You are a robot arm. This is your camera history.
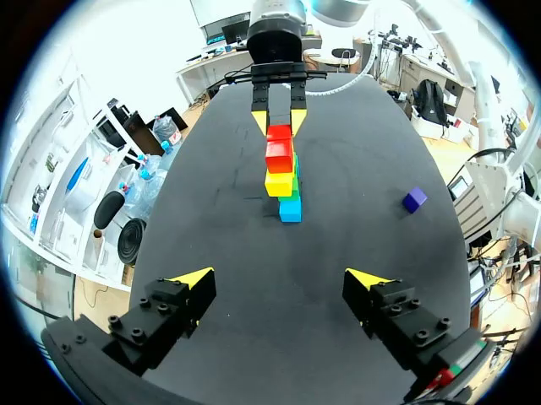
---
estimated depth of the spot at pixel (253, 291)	23.8 cm.
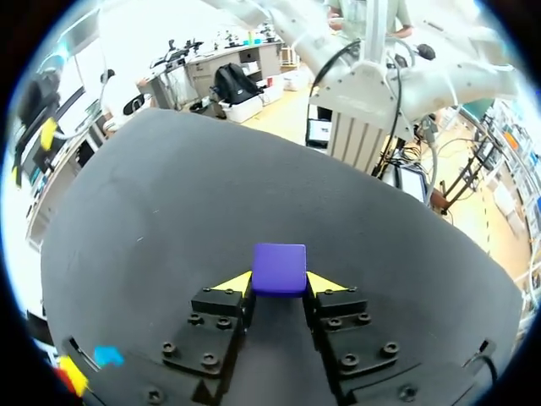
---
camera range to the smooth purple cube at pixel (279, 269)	9.4 cm.
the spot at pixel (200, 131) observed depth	25.5 cm.
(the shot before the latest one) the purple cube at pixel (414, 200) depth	23.4 cm.
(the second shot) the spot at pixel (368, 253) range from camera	13.4 cm.
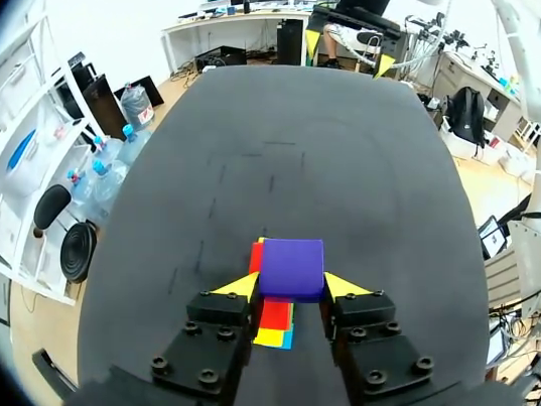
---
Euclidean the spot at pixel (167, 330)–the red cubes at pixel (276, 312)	18.0 cm.
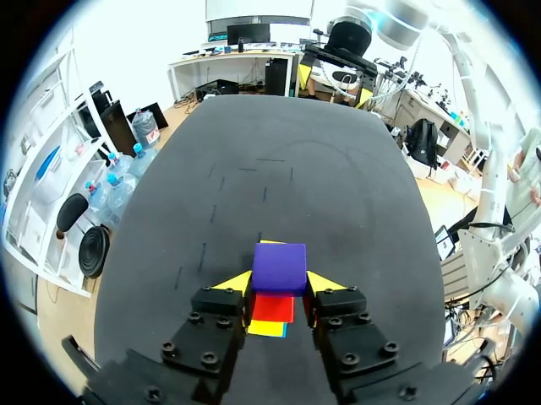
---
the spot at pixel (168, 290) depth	21.0 cm.
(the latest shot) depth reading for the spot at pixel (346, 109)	55.2 cm.
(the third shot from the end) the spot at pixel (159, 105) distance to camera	179.9 cm.
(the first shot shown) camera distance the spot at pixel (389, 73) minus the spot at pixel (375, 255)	146.0 cm.
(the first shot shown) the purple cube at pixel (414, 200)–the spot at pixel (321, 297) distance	21.5 cm.
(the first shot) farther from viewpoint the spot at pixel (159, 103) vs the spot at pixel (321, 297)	The spot at pixel (159, 103).
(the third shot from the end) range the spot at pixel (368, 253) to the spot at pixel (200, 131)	28.9 cm.
